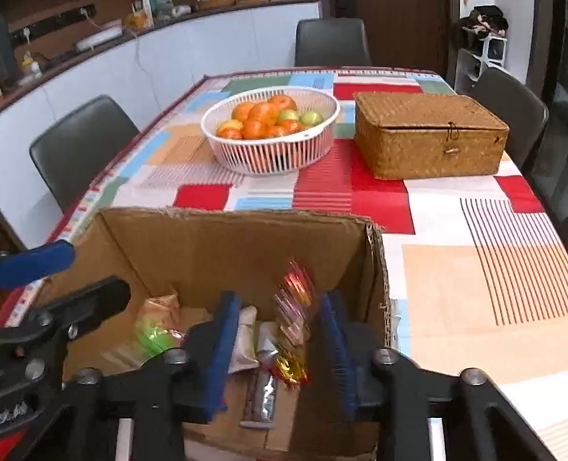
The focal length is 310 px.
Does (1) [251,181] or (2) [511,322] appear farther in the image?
(1) [251,181]

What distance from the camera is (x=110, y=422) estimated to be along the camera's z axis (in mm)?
63

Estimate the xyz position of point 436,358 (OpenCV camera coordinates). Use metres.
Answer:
(0.149, 0.127, 0.254)

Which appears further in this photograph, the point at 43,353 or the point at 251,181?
the point at 251,181

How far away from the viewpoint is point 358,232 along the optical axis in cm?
19.8

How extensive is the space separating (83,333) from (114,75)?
1.448 metres

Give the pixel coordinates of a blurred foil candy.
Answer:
[294,332]

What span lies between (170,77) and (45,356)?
186.0 centimetres

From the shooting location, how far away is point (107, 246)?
24.4 cm

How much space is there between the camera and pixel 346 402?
0.071 m

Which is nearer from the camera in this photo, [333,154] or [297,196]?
[297,196]

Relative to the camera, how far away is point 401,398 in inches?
2.49

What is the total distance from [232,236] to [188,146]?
46.9cm

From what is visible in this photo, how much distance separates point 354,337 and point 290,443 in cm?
19.0

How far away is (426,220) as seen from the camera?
1.265ft

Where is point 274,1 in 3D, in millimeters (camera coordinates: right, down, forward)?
(-53, -1364, 1447)

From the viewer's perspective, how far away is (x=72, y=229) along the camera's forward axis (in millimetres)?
450

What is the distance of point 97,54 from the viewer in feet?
3.200

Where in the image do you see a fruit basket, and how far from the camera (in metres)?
(271, 161), 0.473 metres
